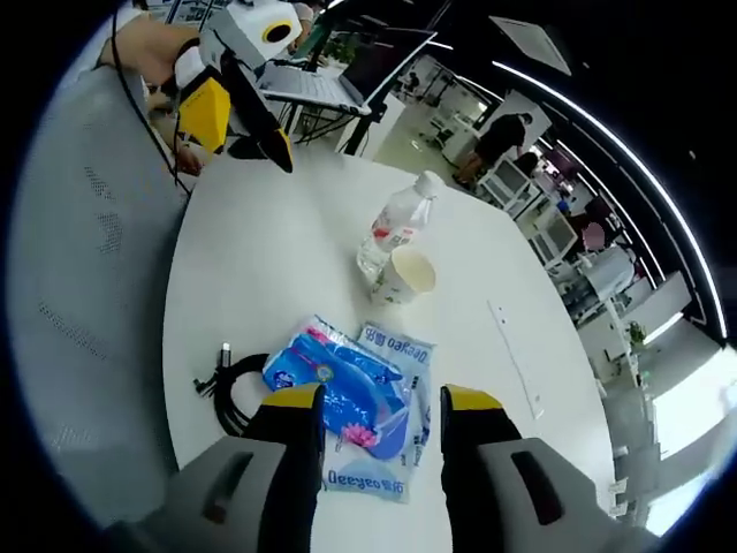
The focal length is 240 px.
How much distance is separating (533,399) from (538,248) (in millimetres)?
2474

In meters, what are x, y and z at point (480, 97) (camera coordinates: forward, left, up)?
(4.057, -2.331, 4.216)

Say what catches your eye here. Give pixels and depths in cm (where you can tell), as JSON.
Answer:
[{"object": "table", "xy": [276, 242], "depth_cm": 32.7}, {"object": "open laptop", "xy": [344, 72]}, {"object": "bottle", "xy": [395, 221], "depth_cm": 30.2}, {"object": "thin white strip", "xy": [514, 357], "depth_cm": 44.0}]

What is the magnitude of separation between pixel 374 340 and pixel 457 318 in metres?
0.19

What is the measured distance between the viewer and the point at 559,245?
206.0 centimetres

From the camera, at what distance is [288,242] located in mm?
339

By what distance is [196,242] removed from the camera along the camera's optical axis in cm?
25.9

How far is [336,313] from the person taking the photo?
312 mm

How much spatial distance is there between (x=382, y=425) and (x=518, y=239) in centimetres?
97.0

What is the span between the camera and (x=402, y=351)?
30.6 cm

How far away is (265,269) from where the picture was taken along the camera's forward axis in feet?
0.97

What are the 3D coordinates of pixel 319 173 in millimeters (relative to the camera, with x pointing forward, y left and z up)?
(477, 130, 230)

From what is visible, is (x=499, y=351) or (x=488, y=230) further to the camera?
(x=488, y=230)

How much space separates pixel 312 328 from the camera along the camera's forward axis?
0.876 ft

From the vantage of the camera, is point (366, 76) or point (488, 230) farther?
point (488, 230)

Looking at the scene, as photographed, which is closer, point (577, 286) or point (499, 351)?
point (499, 351)

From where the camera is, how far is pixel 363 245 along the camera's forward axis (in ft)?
1.20

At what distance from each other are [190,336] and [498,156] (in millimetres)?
3639
